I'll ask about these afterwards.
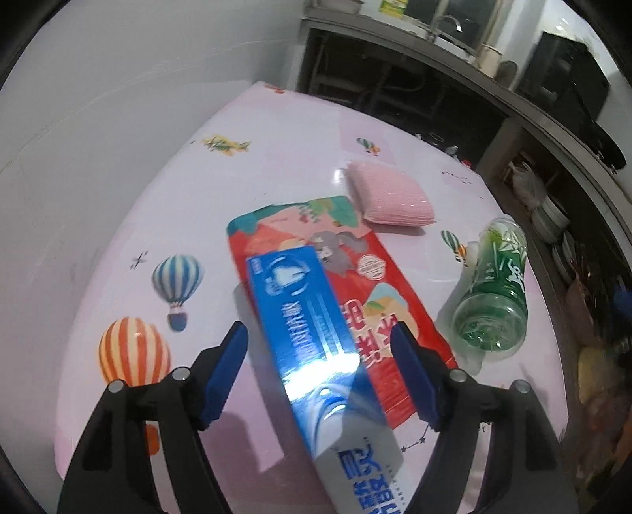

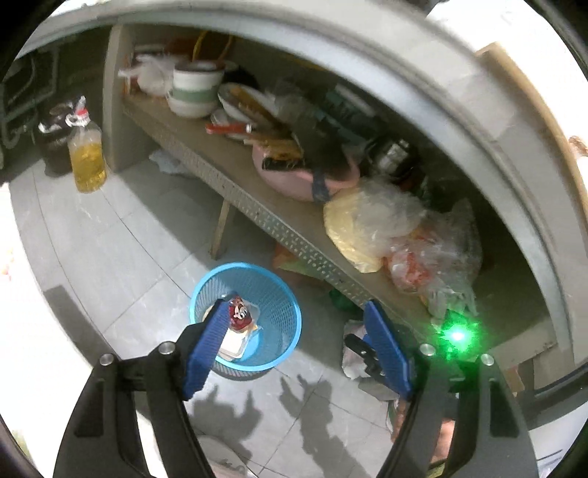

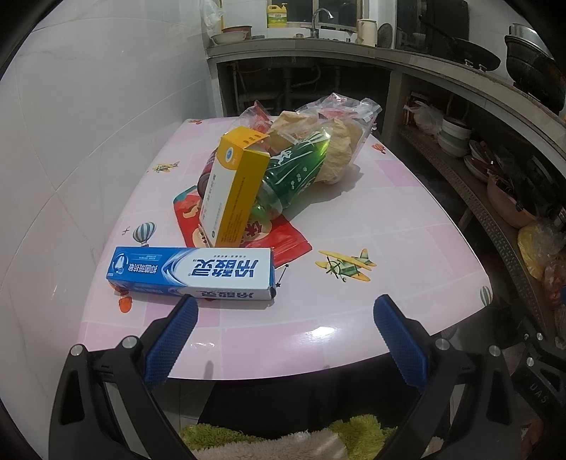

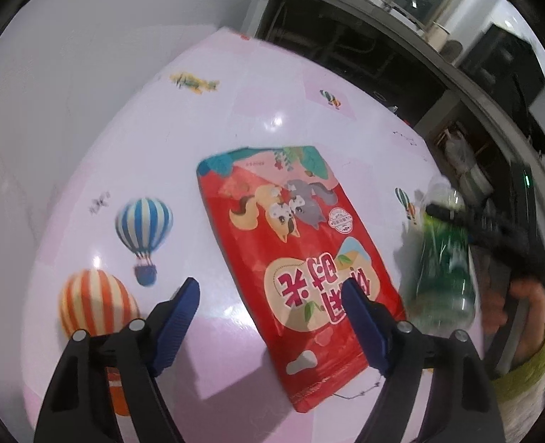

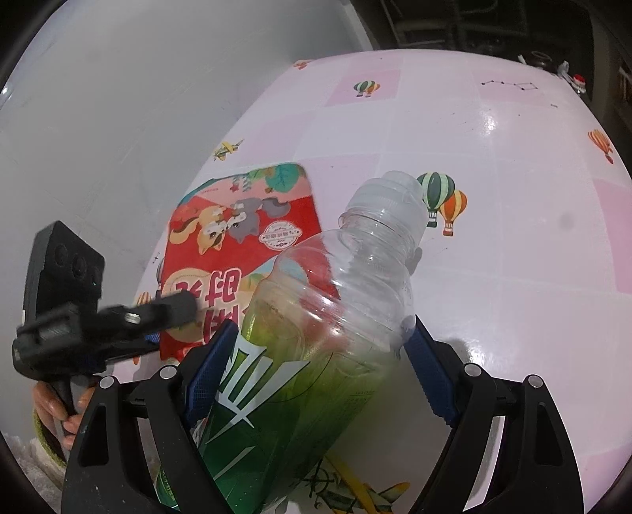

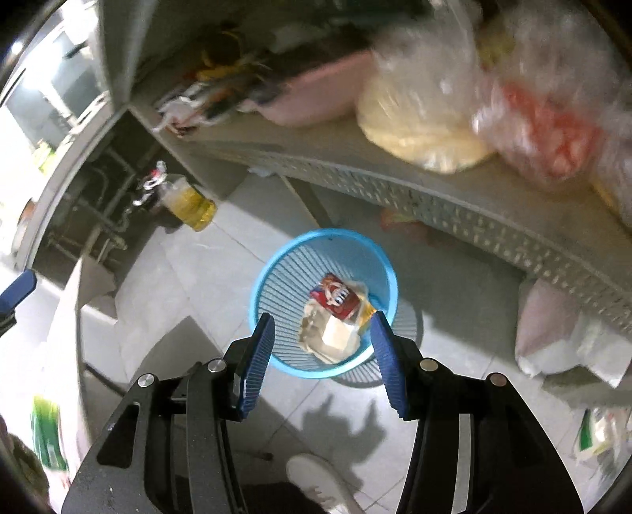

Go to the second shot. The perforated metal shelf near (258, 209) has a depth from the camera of 18.5 in.
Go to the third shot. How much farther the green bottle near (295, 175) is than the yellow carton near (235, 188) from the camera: 2.1 in.
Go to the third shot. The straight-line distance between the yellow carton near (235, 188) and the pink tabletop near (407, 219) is 9.9 in.
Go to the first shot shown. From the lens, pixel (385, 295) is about 7.8 in away.
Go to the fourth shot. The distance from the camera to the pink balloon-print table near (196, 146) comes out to 7.1 in.
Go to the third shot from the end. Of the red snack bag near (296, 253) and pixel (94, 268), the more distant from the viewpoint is the red snack bag near (296, 253).
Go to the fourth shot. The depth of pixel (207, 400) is 3.8 in.
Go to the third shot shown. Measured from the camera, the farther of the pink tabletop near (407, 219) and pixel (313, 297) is the pink tabletop near (407, 219).
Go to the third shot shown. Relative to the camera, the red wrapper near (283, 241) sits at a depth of 10.6 in.
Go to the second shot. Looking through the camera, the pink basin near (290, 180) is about 17.1 in away.
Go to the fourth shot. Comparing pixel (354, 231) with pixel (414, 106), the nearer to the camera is pixel (354, 231).
